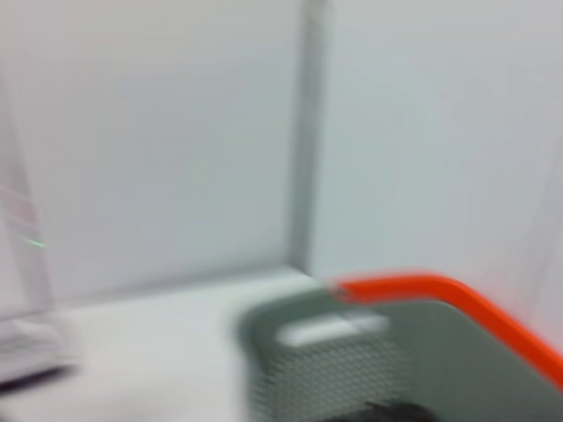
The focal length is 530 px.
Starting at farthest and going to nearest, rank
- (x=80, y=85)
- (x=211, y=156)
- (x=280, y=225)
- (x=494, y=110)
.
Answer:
(x=280, y=225), (x=211, y=156), (x=80, y=85), (x=494, y=110)

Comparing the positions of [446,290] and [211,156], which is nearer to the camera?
[446,290]

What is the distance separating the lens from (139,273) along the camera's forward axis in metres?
0.76

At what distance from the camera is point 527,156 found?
491mm

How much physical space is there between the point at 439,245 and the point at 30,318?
1.801 ft

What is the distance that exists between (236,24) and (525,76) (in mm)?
329

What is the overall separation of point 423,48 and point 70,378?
0.56 metres

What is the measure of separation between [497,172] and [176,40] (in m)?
0.38

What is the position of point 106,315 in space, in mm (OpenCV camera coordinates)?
(-254, 143, 754)

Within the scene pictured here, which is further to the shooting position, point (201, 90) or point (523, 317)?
point (201, 90)

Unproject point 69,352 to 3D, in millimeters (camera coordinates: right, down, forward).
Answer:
(-278, 177, 686)

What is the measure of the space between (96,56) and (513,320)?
0.51 m

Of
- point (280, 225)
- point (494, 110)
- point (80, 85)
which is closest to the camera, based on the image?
point (494, 110)

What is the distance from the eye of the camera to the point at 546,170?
0.47 m

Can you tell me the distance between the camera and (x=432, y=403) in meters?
0.60

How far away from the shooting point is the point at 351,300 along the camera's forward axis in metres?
0.52

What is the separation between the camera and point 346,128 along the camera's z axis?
29.64 inches

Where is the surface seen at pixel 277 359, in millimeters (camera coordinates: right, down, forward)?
(-9, 136, 498)

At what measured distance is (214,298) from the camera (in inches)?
31.75

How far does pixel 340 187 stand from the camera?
31.59 inches

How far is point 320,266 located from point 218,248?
0.19m

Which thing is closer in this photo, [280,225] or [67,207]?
[67,207]

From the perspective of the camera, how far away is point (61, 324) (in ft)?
2.40
